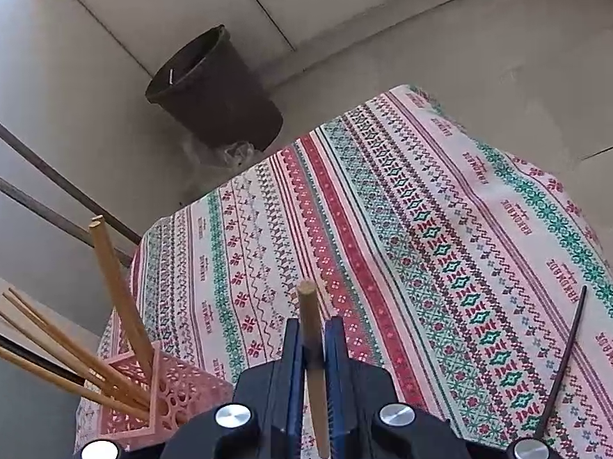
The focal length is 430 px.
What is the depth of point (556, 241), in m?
0.29
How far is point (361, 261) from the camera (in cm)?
37.5
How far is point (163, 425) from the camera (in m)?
0.28
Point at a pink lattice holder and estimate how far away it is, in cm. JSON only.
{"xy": [184, 391], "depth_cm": 32.3}
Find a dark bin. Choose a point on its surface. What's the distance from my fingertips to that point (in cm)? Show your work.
Where the fingertips would meet: pixel (318, 346), depth ≈ 12.9 cm
Dark bin: pixel (204, 87), depth ≈ 91.8 cm
Forward = object depth − fingertip depth = 91.8 − 12.9 = 78.9 cm
Right of the fingertips ≈ -25.3 cm
Down from the fingertips ≈ -35.7 cm
Straight-line distance = √(forward² + right² + down²) = √(78.9² + (-25.3)² + (-35.7)²) = 90.2 cm
